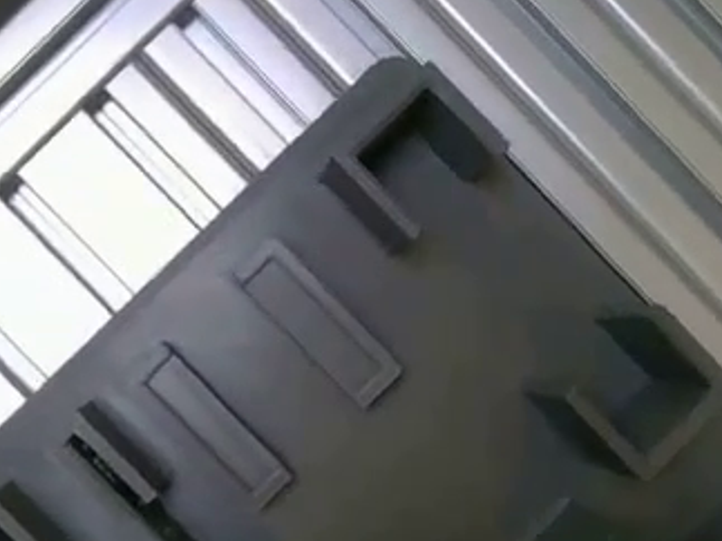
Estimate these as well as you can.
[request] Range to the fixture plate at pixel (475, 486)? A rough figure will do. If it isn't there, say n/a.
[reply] 28cm
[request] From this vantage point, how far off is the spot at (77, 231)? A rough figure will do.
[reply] 28cm
